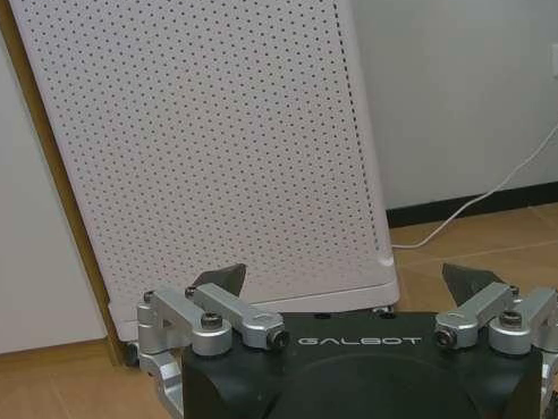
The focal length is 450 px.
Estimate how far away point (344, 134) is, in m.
0.745
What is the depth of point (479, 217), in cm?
125.5
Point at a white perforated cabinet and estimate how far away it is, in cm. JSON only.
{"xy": [185, 95], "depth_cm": 74.4}
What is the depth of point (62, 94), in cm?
75.5
